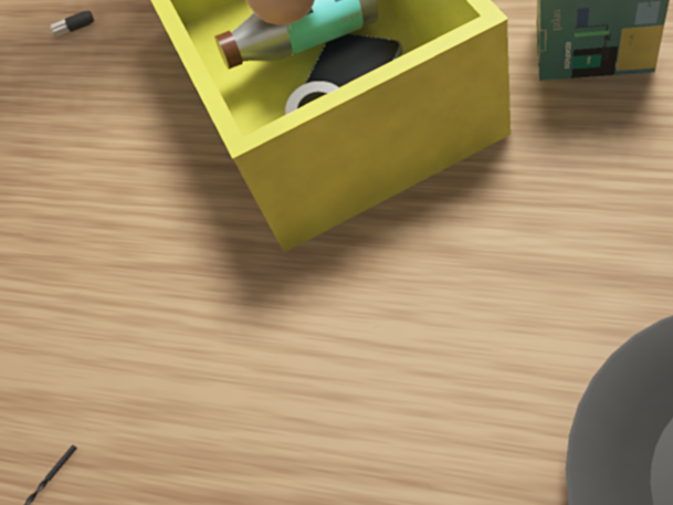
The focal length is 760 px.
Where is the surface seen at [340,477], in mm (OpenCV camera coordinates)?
(3, 144, 486)

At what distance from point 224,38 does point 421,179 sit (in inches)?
8.02

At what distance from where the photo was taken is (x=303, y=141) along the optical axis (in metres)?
0.497

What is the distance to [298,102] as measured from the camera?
60.6 cm

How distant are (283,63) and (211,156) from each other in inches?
4.36

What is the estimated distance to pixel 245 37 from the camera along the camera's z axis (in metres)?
0.630

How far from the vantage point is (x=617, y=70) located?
593 mm

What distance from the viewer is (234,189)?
62.3 centimetres

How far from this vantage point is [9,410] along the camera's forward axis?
56.4 centimetres

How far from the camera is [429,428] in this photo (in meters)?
0.489

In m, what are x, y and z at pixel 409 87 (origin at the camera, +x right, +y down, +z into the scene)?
(0.048, -0.109, 0.501)

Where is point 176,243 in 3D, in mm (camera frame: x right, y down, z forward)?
(-128, -7, 608)

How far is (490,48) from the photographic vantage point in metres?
0.506

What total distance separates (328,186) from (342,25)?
0.582 feet

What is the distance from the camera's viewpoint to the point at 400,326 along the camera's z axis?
0.530 meters
